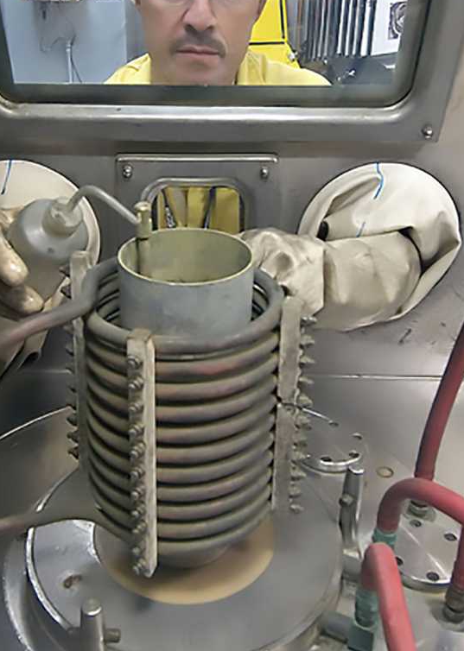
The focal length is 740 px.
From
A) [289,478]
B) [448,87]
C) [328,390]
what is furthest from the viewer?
[328,390]

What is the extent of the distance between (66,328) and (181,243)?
0.15 metres

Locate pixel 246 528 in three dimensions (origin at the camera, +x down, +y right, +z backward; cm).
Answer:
(20, 1, -75)

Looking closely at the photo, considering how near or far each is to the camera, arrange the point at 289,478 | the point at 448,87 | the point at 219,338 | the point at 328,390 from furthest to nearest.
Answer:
the point at 328,390
the point at 448,87
the point at 289,478
the point at 219,338

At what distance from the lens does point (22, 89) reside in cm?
108

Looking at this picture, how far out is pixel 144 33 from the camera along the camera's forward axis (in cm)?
108

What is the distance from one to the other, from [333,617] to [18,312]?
496mm

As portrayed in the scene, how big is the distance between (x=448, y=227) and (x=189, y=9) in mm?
491

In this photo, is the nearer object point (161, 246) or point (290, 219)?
point (161, 246)

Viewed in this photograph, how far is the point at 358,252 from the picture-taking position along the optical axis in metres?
1.03

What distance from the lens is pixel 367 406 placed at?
4.07ft

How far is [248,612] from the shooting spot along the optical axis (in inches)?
31.3

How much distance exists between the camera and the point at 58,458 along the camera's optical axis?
3.45 feet

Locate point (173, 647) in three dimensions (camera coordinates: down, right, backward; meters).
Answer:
(0.32, -0.06, -0.76)

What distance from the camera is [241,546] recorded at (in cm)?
87

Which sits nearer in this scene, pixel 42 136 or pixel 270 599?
pixel 270 599

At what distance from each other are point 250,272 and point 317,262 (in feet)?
1.12

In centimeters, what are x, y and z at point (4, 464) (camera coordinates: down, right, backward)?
(20, -32, -104)

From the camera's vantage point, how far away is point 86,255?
71 centimetres

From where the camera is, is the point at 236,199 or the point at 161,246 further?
the point at 236,199

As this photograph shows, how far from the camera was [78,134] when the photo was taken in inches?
43.1

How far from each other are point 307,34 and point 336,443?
61cm

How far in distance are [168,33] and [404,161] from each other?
40 cm
